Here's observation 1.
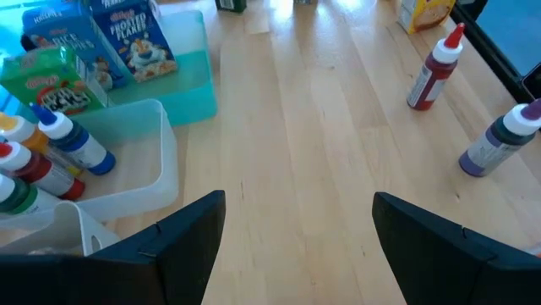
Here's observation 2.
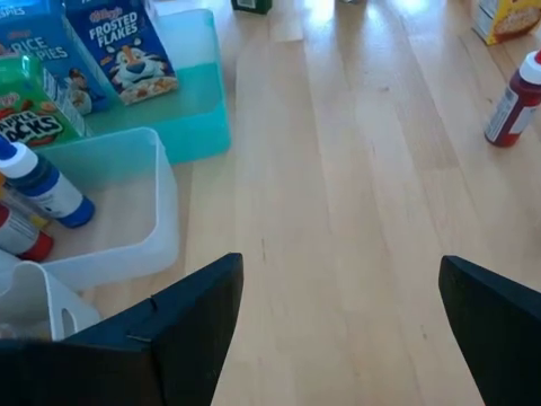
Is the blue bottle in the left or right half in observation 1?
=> Left
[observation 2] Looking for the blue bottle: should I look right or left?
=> Left
